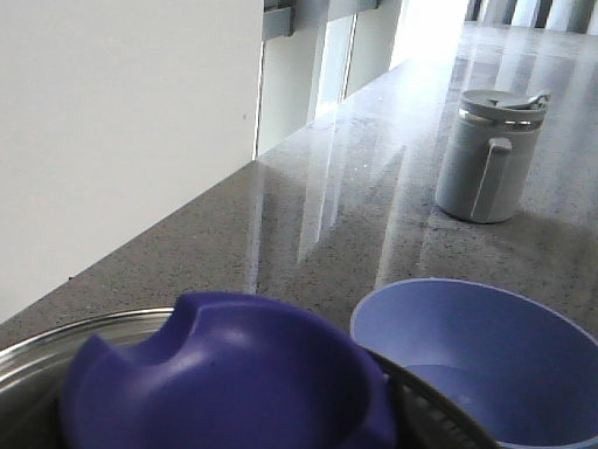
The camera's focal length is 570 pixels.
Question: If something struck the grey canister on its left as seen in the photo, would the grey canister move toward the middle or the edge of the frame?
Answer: the edge

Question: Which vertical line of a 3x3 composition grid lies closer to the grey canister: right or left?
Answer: right

